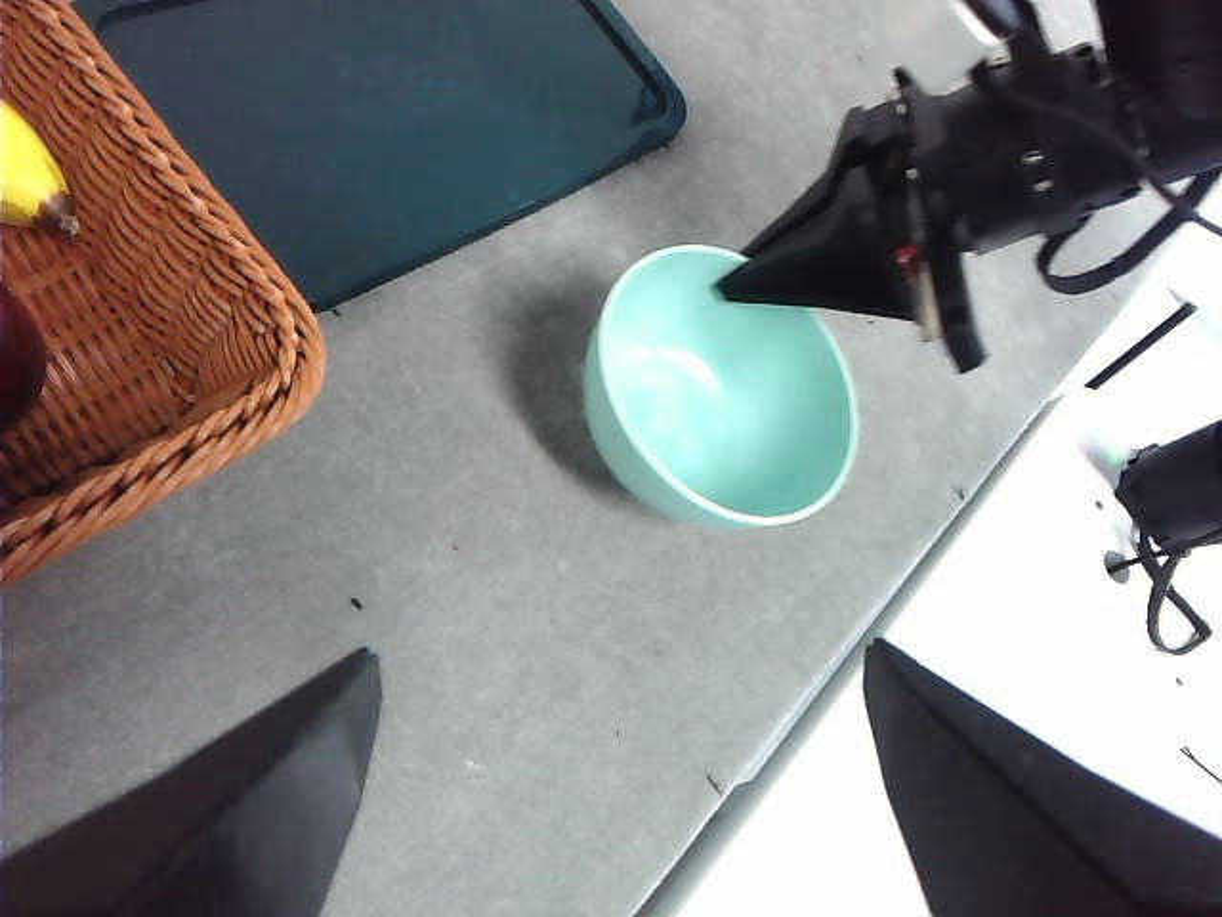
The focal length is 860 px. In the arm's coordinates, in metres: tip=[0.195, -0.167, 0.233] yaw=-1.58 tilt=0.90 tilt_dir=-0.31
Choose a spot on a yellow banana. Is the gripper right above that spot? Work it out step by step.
Yellow banana: at (35, 199)
Going straight down, the gripper lands at: (410, 817)
Offset right in the picture ≈ -0.150 m
Offset up in the picture ≈ 0.177 m
Picture right, in the arm's axes = (cos(yaw), sin(yaw)) = (cos(-1.58), sin(-1.58)) = (-0.009, -1.000)
Picture up, in the arm's axes = (-sin(yaw), cos(yaw)) = (1.000, -0.009)
Move = offset right * picture right + offset up * picture up = -0.150 * (-0.009, -1.000) + 0.177 * (1.000, -0.009) = (0.178, 0.148) m
Goal = tip + move = (0.195, -0.167) + (0.178, 0.148) = (0.373, -0.019) m
Length of the move = sqrt(0.178^2 + 0.148^2) = 0.231 m
Lined up (within 0.02 m)? 0.231 >= 0.02, so no
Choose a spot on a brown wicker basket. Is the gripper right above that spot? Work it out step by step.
Brown wicker basket: at (184, 342)
Going straight down, the gripper lands at: (410, 817)
Offset right in the picture ≈ -0.101 m
Offset up in the picture ≈ 0.150 m
Picture right, in the arm's axes = (cos(yaw), sin(yaw)) = (cos(-1.58), sin(-1.58)) = (-0.009, -1.000)
Picture up, in the arm's axes = (-sin(yaw), cos(yaw)) = (1.000, -0.009)
Move = offset right * picture right + offset up * picture up = -0.101 * (-0.009, -1.000) + 0.150 * (1.000, -0.009) = (0.151, 0.100) m
Goal = tip + move = (0.195, -0.167) + (0.151, 0.100) = (0.346, -0.067) m
Length of the move = sqrt(0.151^2 + 0.100^2) = 0.181 m
Lined up (within 0.02 m)? 0.181 >= 0.02, so no
